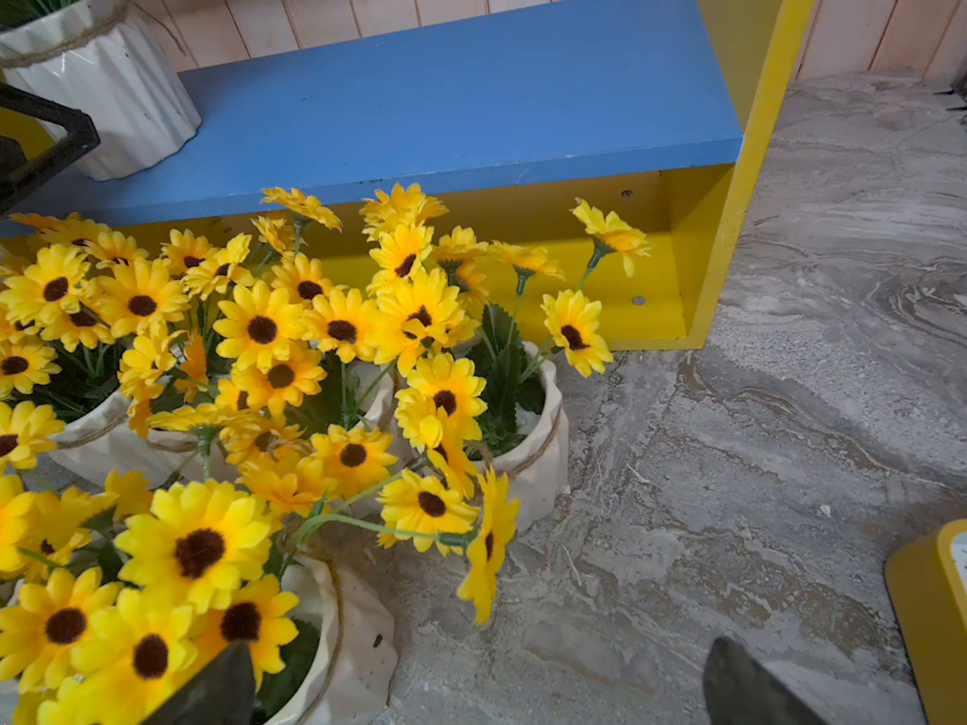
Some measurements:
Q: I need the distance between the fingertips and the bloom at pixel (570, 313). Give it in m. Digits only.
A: 0.147
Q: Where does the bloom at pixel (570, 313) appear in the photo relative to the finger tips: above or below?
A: above
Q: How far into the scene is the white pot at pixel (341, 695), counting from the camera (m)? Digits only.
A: 0.201
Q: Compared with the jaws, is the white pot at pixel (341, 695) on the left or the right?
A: left
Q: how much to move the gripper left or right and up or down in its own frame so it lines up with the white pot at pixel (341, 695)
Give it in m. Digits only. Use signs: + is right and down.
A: [-0.062, 0.107]
